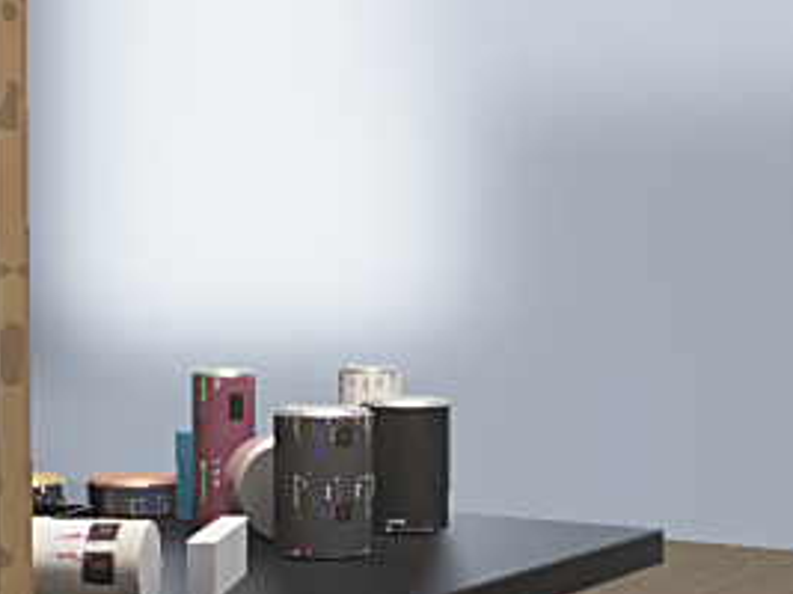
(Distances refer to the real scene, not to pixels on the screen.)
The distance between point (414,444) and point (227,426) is 153 millimeters.
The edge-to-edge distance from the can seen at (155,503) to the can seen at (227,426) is 61 millimeters.
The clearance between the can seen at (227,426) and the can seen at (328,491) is 97 millimeters.
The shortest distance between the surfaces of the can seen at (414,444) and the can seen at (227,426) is 86 millimeters.
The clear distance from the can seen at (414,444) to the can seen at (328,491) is 76 millimeters.
